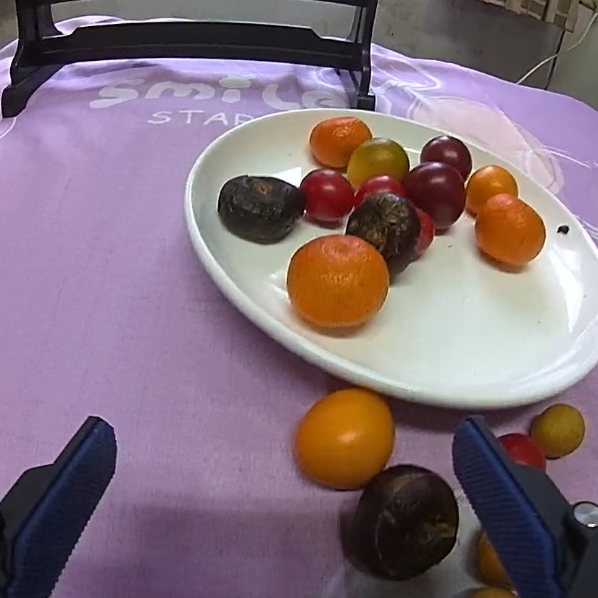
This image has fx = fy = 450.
The photo shows the dark fruit @ [259, 209], relative to the white oval plate @ [472, 333], on the left.
The side of the image the white oval plate @ [472, 333] must move toward to reach the red tomato @ [327, 193] is the left.
In image terms, the vertical direction the dark fruit @ [259, 209] must move to reach the white oval plate @ [472, 333] is down.
